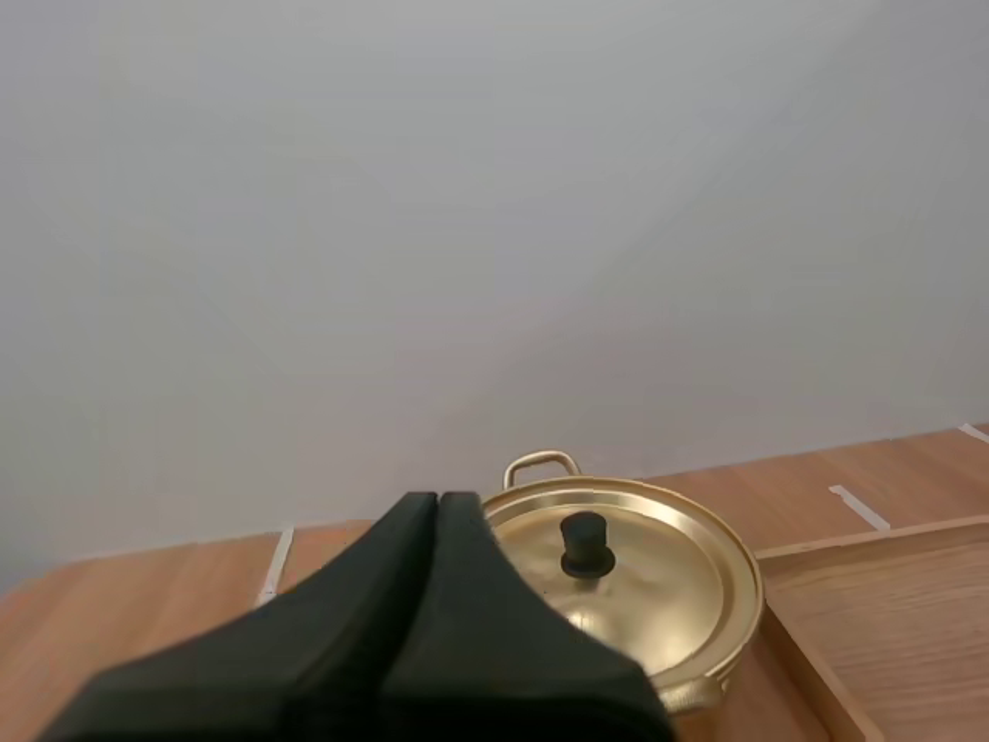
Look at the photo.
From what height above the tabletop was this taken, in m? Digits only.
0.287
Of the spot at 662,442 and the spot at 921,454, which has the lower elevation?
spot at 921,454
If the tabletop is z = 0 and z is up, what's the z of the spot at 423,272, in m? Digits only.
0.203
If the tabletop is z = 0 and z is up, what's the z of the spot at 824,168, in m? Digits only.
0.244
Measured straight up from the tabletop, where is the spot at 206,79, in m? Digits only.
0.349
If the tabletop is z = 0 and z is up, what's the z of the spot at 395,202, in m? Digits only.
0.256
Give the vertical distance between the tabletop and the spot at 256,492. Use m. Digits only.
0.039
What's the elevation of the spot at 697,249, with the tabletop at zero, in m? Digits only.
0.194
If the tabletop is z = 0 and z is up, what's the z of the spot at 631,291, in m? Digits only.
0.167
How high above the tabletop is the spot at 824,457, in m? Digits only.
0.000
